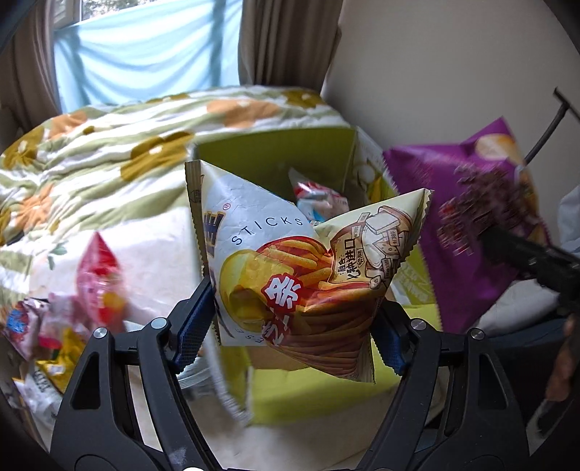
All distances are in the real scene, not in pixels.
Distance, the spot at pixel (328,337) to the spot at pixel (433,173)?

0.138 m

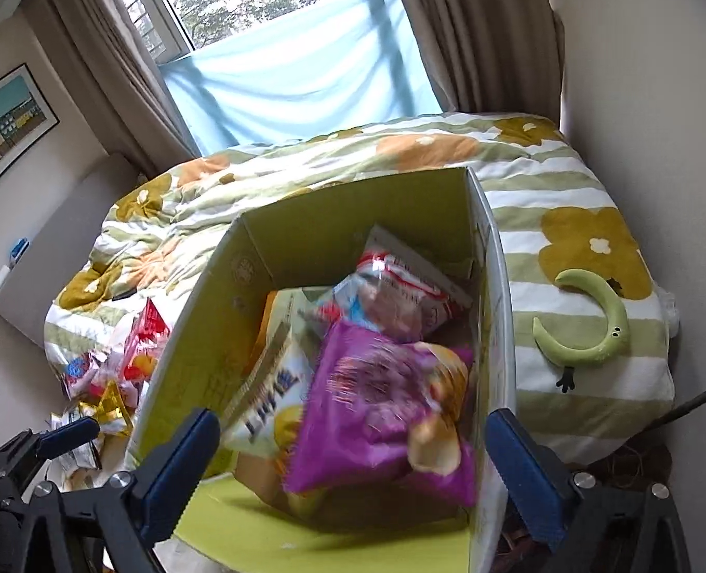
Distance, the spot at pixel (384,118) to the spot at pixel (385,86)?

0.161 m

